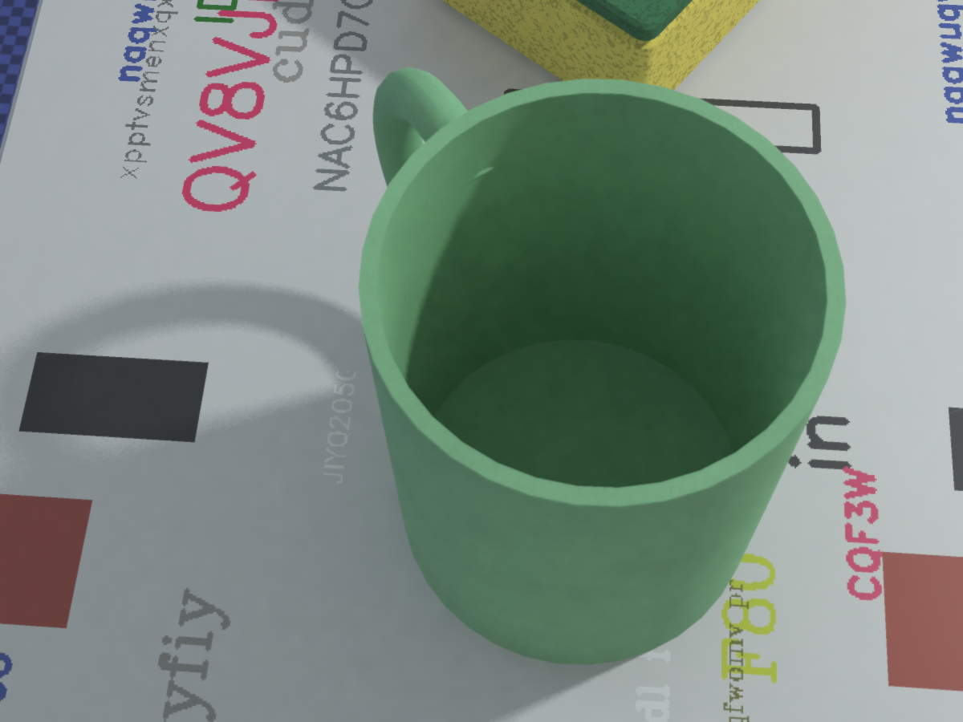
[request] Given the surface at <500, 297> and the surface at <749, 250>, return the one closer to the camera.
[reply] surface at <749, 250>
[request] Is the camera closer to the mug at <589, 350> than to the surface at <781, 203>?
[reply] no
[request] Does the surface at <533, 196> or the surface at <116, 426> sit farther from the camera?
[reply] surface at <116, 426>
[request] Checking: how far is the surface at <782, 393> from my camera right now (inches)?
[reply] 10.5
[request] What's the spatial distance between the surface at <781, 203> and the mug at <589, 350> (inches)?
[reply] 3.8
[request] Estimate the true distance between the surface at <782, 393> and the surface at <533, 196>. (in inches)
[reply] 2.4
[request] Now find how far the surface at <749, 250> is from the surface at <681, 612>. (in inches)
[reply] 3.0
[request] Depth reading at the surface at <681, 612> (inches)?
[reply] 11.3
